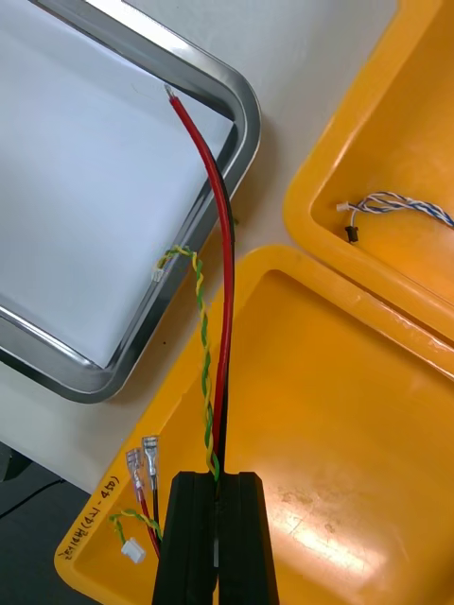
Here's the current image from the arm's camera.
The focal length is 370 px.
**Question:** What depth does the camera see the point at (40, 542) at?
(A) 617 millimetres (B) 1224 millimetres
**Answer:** (B) 1224 millimetres

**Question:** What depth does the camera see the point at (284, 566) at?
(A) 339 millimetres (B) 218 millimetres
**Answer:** (A) 339 millimetres

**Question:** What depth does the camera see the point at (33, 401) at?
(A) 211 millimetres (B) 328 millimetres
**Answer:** (B) 328 millimetres

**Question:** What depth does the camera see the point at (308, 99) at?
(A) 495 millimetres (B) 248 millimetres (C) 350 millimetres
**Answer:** (B) 248 millimetres

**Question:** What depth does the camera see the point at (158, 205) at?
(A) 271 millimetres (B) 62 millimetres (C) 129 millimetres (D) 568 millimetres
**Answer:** (A) 271 millimetres

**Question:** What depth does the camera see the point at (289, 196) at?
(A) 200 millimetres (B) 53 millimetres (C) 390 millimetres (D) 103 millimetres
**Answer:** (A) 200 millimetres

